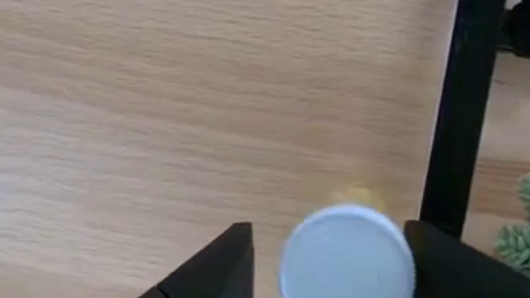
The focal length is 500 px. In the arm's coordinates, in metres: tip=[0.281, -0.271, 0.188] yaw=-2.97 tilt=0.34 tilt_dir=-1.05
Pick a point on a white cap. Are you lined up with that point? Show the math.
White cap: at (345, 265)
Where the gripper would land: (337, 240)
Offset right in the image ~ 0.002 m
Offset up in the image ~ 0.000 m
Image right, in the arm's axes = (cos(yaw), sin(yaw)) = (cos(-2.97), sin(-2.97)) = (-0.985, -0.171)
Image up, in the arm's axes = (-sin(yaw), cos(yaw)) = (0.171, -0.985)
Move = offset right * image right + offset up * image up = 0.002 * (-0.985, -0.171) + 0.000 * (0.171, -0.985) = (-0.002, 0.000) m
Goal = tip + move = (0.281, -0.271) + (-0.002, 0.000) = (0.279, -0.271) m
Length of the move = sqrt((-0.002)**2 + 0.000**2) = 0.002 m
Lined up (within 0.02 m)? 0.002 < 0.02, so yes
